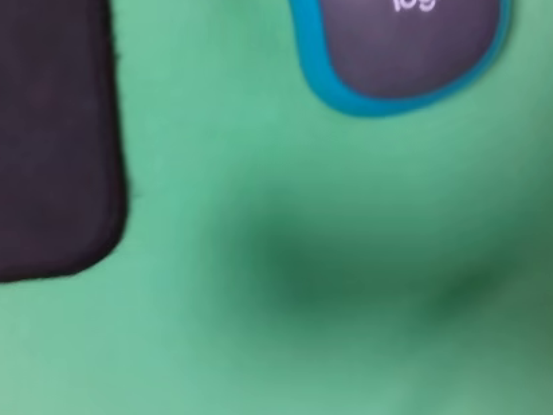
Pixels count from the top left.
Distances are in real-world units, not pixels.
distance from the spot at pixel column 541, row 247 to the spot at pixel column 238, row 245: 8.8 cm
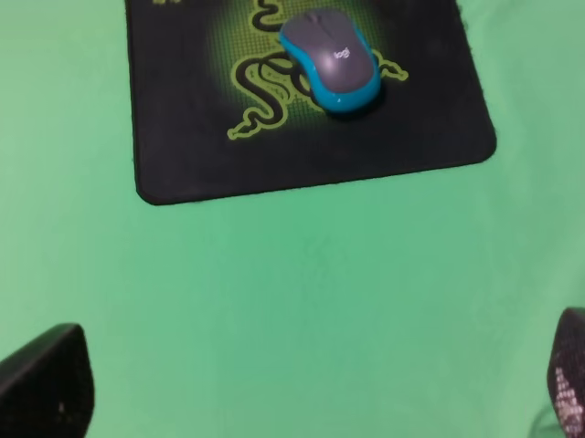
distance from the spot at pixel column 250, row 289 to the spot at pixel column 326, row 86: 15.9 cm
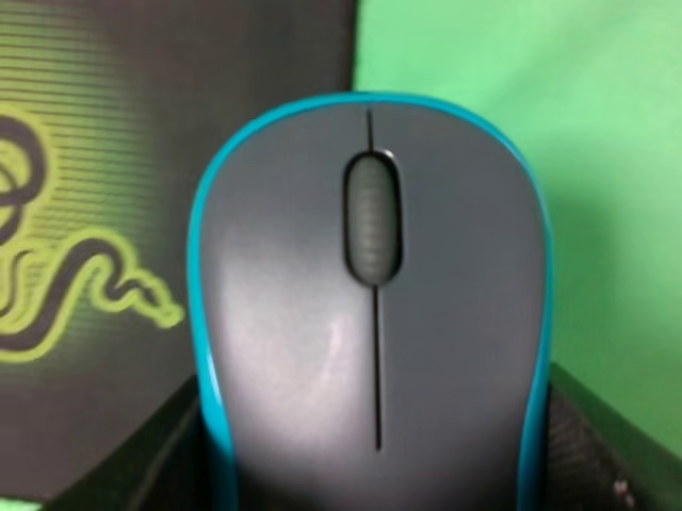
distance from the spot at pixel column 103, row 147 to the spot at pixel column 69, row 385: 8.8 cm
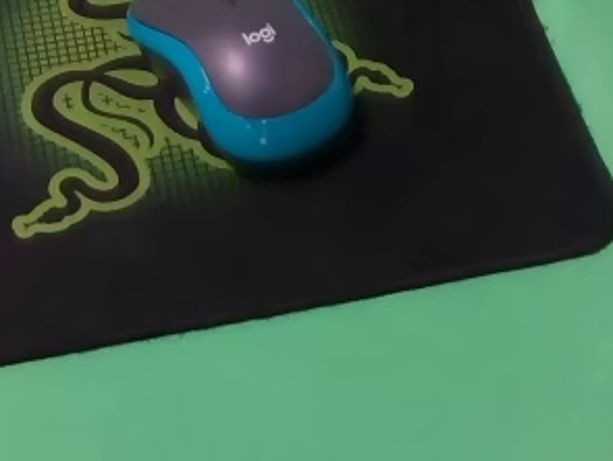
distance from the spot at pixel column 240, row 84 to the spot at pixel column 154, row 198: 4.9 cm
